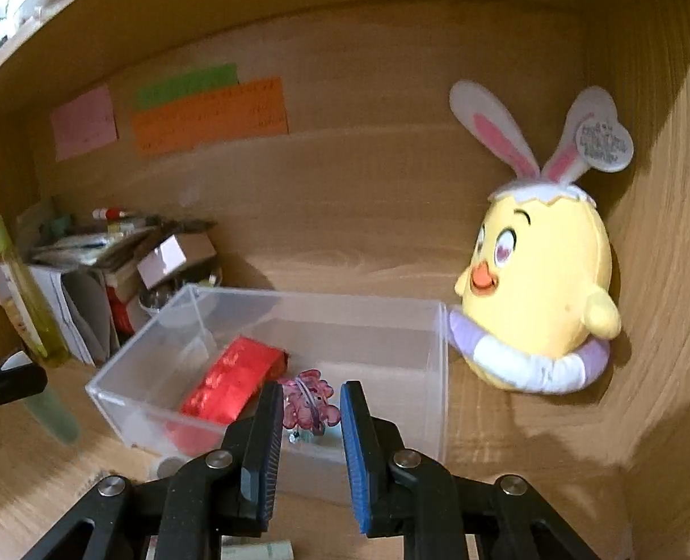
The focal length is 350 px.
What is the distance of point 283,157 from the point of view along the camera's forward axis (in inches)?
14.34

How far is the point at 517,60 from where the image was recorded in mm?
266

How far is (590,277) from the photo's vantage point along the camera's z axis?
20.3cm

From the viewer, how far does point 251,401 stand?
0.934 feet

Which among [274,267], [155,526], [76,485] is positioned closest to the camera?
[155,526]

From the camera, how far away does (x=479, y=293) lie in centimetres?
27.1

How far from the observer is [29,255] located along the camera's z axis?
0.347 meters

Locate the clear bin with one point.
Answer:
(433,378)

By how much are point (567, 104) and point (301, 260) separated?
35.5cm

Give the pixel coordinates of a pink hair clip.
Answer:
[306, 404]

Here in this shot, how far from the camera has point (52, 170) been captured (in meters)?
0.405

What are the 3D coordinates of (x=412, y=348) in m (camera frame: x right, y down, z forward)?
(0.064, 0.063, 0.319)

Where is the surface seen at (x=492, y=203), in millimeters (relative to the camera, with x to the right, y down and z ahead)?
(128, -67, 279)

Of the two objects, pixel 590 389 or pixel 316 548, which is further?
pixel 590 389

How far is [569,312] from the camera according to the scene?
212 millimetres

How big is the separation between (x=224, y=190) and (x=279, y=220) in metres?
0.077

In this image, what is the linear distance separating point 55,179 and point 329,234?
46.6 cm

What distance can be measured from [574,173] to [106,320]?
0.515 m
